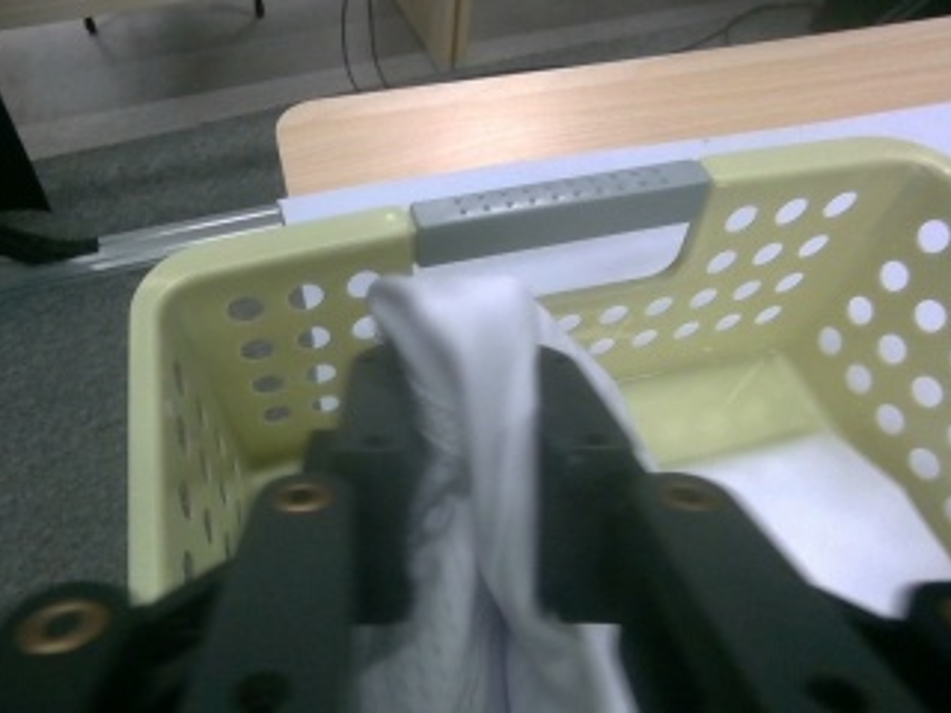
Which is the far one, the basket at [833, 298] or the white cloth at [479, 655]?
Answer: That would be the basket.
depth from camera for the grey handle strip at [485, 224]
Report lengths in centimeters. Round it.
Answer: It's about 16 cm away.
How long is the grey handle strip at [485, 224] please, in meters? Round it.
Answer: It's 0.08 m long.
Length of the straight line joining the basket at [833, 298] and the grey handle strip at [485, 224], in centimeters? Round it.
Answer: About 13 cm.
